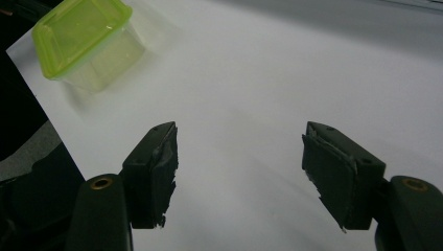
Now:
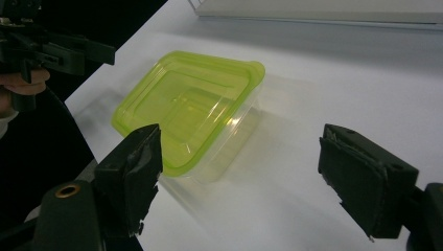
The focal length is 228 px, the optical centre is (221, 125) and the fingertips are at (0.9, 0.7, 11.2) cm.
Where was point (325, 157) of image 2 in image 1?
[311, 130]
